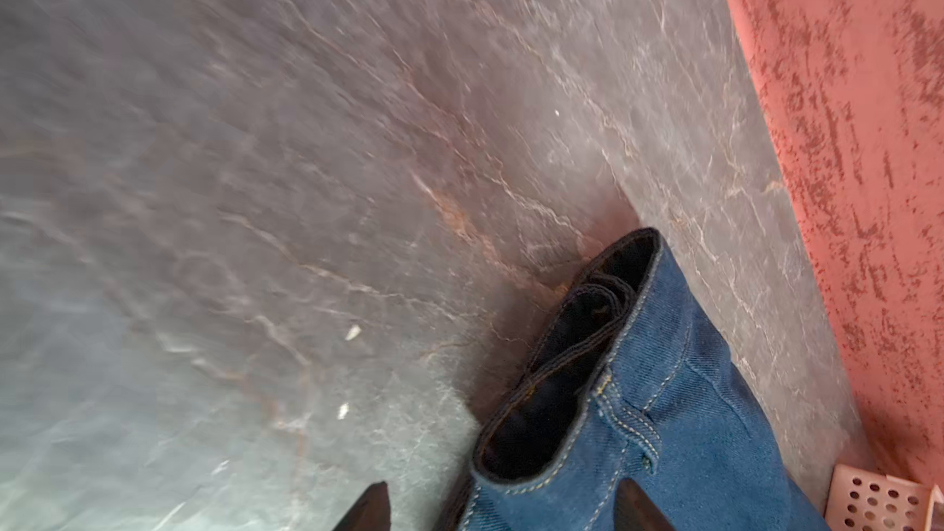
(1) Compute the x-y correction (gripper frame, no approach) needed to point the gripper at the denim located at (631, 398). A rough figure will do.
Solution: right by 6 cm; down by 2 cm
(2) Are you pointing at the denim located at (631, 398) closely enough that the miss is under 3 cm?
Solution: no
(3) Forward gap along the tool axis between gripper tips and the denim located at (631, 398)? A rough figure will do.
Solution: 6 cm
